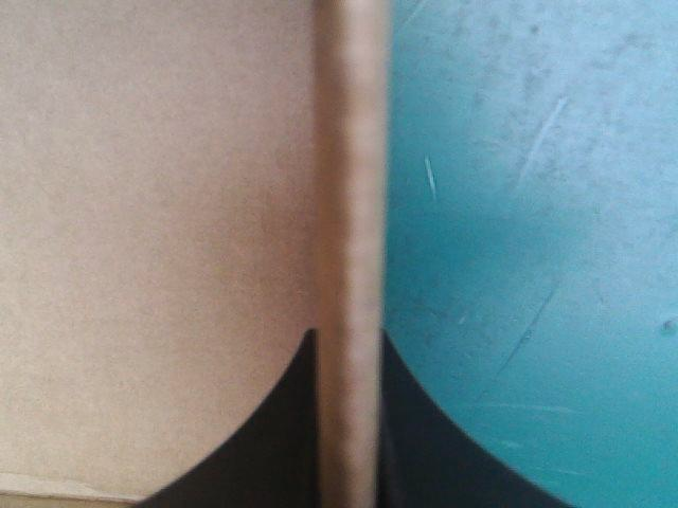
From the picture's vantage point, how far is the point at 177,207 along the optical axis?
0.150 m

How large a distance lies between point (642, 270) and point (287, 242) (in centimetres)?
9.5

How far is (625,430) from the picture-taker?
0.499ft

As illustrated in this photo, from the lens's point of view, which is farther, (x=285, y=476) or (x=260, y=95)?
(x=260, y=95)

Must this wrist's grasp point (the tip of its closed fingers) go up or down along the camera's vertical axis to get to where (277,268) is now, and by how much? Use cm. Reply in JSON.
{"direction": "up", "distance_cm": 2.1}

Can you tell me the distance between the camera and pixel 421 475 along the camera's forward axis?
0.066 meters

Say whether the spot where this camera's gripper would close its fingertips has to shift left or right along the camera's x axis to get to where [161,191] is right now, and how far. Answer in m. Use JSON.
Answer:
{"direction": "left", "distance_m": 0.051}

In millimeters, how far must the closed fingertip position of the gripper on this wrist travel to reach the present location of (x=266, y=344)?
43

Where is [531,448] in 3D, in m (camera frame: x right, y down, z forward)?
(0.058, 0.066, 0.159)

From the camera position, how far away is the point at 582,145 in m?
0.131

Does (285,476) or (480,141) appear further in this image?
(480,141)

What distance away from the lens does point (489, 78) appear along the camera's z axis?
130 mm

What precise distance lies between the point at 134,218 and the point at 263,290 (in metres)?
0.043

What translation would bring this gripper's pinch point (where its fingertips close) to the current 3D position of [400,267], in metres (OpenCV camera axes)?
(0.017, -0.021, 0.026)

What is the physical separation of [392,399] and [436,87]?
8.0cm

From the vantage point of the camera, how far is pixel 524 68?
0.421ft

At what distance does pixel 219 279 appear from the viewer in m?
0.154

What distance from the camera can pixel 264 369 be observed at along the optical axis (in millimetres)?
161

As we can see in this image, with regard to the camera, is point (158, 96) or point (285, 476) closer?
point (285, 476)

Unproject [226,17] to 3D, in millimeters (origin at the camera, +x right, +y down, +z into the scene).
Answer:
(-28, -54, 134)

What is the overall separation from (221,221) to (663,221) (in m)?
0.117

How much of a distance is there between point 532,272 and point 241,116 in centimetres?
8.9

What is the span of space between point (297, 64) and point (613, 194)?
0.285 feet

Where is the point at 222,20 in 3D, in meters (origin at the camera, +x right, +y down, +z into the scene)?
(-0.029, -0.053, 0.134)

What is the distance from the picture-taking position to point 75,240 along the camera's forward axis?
156 mm
